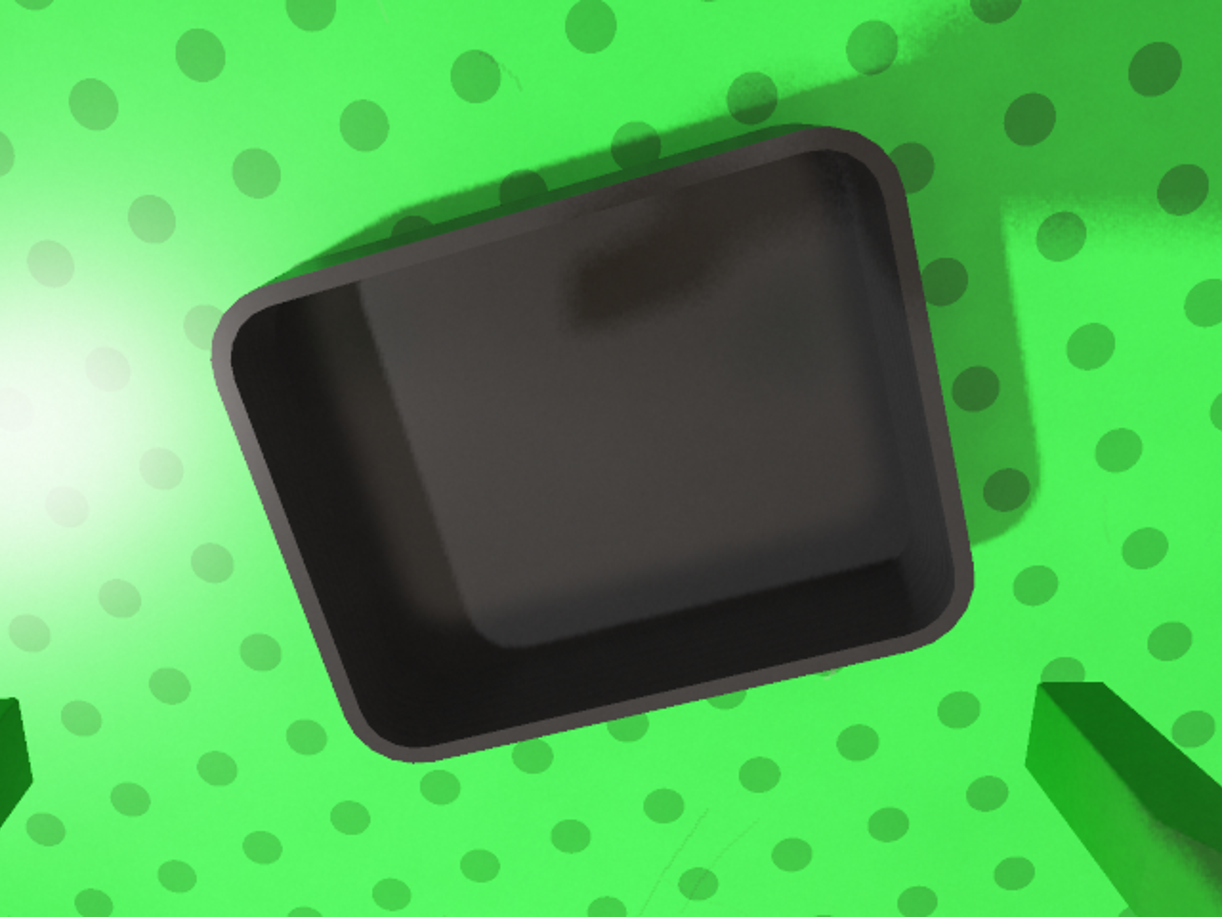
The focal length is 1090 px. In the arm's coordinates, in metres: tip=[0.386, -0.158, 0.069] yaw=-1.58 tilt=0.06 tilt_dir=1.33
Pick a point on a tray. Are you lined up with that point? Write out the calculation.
Tray: pixel (608, 446)
Where the gripper would land: (556, 462)
Gap right in the image ≈ 0.009 m
Gap up in the image ≈ 0.003 m
Image right, in the arm's axes = (cos(yaw), sin(yaw)) = (cos(-1.58), sin(-1.58)) = (-0.009, -1.000)
Image up, in the arm's axes = (-sin(yaw), cos(yaw)) = (1.000, -0.009)
Move = gap right · image right + gap up · image up = 0.009 · (-0.009, -1.000) + 0.003 · (1.000, -0.009) = (0.003, -0.009) m
Goal = tip + move = (0.386, -0.158) + (0.003, -0.009) = (0.389, -0.167) m
Length of the move = √(0.003² + (-0.009)²) = 0.009 m
Lined up (within 0.02 m)? 0.009 < 0.02, so yes
